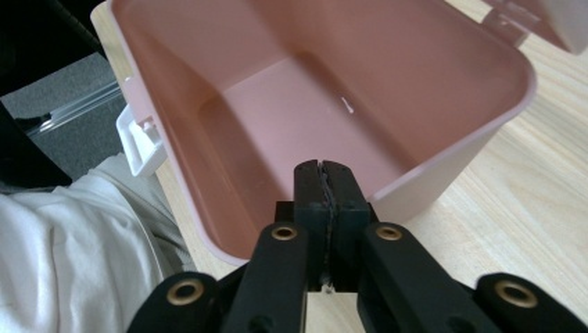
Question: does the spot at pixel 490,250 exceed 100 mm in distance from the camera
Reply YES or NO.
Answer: YES.

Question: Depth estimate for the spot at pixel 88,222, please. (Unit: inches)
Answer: 10.6 in.

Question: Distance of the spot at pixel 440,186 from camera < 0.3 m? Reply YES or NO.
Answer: YES.

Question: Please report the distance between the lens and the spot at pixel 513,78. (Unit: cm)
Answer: 13.7 cm.

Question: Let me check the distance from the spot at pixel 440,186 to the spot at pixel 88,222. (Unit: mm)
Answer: 288 mm.

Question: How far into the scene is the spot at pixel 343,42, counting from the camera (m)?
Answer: 0.276 m.

